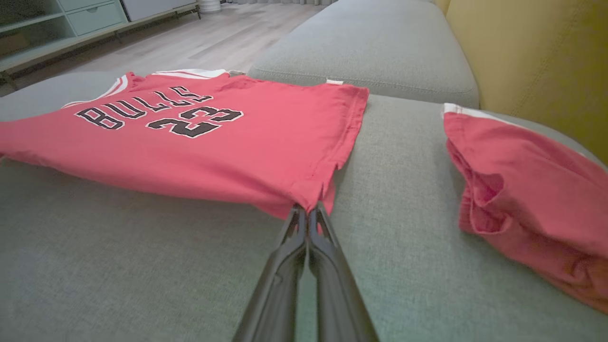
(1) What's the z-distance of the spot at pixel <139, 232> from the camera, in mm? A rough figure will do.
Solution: Approximately 190 mm
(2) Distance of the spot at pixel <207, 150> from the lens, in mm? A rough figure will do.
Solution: Approximately 212 mm
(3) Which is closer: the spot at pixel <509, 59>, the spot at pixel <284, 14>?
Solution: The spot at pixel <509, 59>
